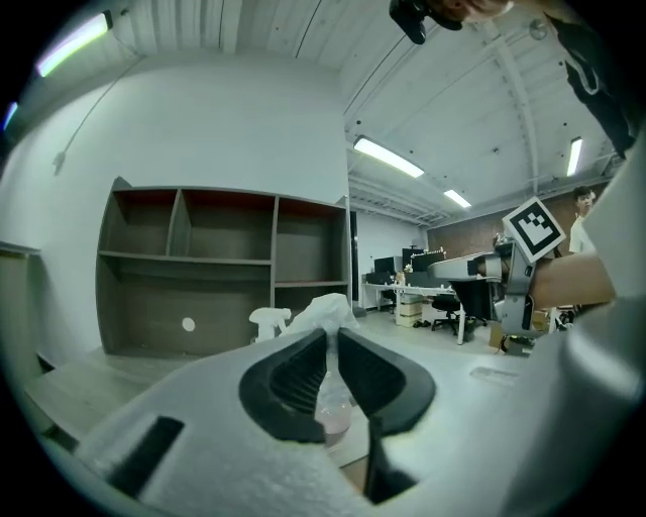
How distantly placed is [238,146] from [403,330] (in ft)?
9.507

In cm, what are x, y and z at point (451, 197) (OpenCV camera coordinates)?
(258.1, -121.9, 246.2)

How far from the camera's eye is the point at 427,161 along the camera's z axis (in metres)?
2.061

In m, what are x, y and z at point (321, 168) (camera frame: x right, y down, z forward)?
(-0.017, -0.432, 0.678)

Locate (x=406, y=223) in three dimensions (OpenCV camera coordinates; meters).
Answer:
(2.600, -1.073, 4.487)

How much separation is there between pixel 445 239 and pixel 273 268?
18.068ft

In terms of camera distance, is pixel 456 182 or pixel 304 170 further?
pixel 456 182

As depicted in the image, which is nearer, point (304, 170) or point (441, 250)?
point (304, 170)

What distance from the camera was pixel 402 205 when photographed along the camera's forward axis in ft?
12.144

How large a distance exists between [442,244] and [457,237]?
0.544 meters

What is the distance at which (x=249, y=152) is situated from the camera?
0.542 metres

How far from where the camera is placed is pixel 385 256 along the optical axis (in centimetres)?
400.4

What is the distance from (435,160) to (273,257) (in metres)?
3.060

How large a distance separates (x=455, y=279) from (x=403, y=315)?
108.75 inches

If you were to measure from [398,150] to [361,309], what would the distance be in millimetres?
3088

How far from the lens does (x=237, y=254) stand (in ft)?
1.634

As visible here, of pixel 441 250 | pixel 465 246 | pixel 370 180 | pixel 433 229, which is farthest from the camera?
pixel 433 229

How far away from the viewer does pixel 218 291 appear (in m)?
0.457

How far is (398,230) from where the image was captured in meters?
4.303

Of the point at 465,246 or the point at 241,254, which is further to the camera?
the point at 465,246

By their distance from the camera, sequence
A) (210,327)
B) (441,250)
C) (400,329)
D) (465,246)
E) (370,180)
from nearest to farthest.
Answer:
(210,327) < (441,250) < (400,329) < (370,180) < (465,246)

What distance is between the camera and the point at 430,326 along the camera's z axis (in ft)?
7.169

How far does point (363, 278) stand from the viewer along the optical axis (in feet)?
12.072
